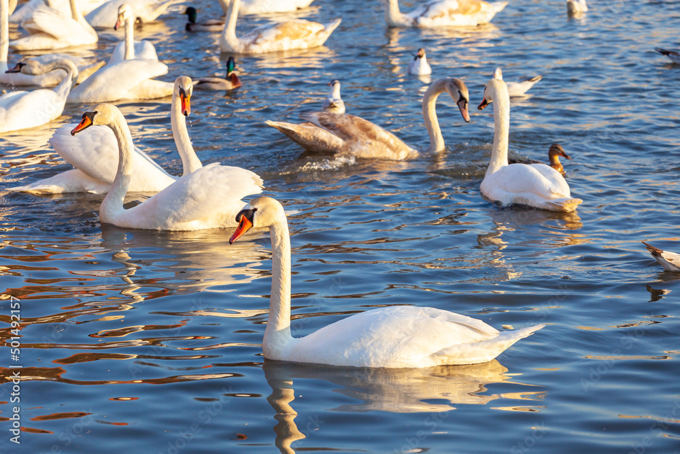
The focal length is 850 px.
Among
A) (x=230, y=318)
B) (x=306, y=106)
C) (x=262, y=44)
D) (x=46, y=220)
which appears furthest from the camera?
(x=262, y=44)

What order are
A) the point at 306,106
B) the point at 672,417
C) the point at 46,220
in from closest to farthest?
the point at 672,417 < the point at 46,220 < the point at 306,106

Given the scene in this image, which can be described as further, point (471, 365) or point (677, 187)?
point (677, 187)

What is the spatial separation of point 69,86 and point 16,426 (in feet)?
30.1

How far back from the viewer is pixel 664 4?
19172 mm

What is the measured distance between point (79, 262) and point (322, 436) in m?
3.56

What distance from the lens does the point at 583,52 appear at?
1588 centimetres

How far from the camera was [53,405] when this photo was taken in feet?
15.9

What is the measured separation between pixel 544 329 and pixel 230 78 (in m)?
9.77

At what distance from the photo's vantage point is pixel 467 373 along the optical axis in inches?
204

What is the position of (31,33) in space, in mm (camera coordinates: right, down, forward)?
(-6583, -4137, 18141)

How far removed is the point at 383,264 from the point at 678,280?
234 cm

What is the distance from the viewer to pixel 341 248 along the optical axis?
756cm

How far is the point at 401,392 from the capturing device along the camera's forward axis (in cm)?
492

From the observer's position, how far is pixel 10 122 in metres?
12.0

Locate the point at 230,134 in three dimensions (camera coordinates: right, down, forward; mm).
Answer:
(-1522, -1290, 11852)

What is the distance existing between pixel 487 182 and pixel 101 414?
555 centimetres

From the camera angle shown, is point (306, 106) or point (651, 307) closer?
point (651, 307)

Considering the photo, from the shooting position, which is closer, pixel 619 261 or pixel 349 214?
pixel 619 261

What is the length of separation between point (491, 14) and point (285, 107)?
8.37 metres

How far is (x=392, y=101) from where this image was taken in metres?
13.7

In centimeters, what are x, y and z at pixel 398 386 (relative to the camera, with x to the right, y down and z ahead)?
(35, 93, 499)

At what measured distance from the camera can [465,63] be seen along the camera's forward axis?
1580cm
